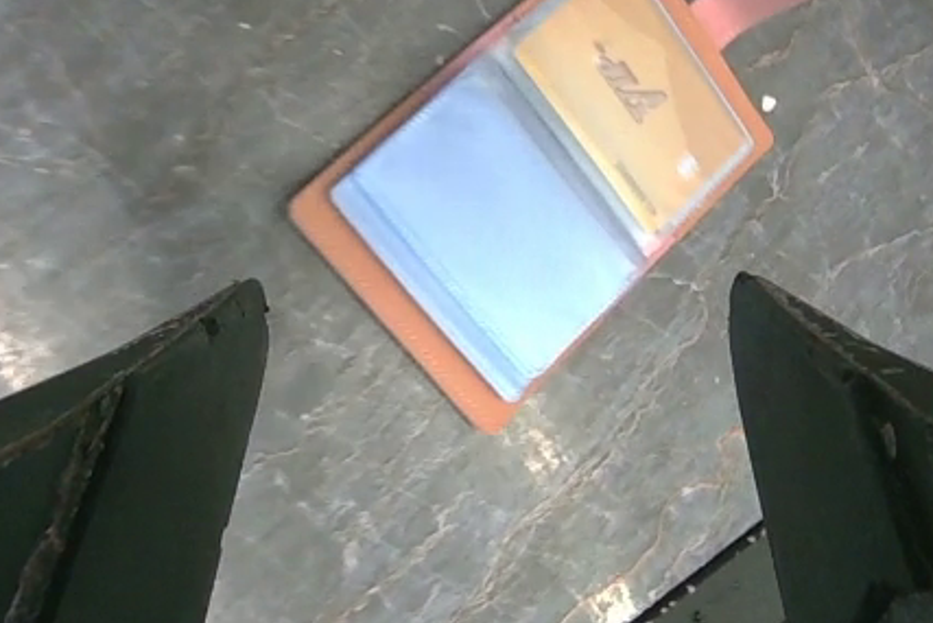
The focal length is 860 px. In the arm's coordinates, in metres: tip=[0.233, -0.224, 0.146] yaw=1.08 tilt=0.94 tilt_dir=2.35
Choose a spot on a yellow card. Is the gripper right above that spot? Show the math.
Yellow card: pixel (636, 92)
Where the gripper would land: (344, 261)
Gap right in the picture ~ 0.104 m
Gap up in the picture ~ 0.057 m
Picture right, in the arm's axes = (cos(yaw), sin(yaw)) = (cos(1.08), sin(1.08)) = (0.471, 0.882)
Picture up, in the arm's axes = (-sin(yaw), cos(yaw)) = (-0.882, 0.471)
Move = gap right * picture right + gap up * picture up = 0.104 * (0.471, 0.882) + 0.057 * (-0.882, 0.471) = (-0.001, 0.119) m
Goal = tip + move = (0.233, -0.224) + (-0.001, 0.119) = (0.232, -0.105) m
Length of the move = sqrt((-0.001)**2 + 0.119**2) = 0.119 m
Lined up (within 0.02 m)? 0.119 >= 0.02, so no
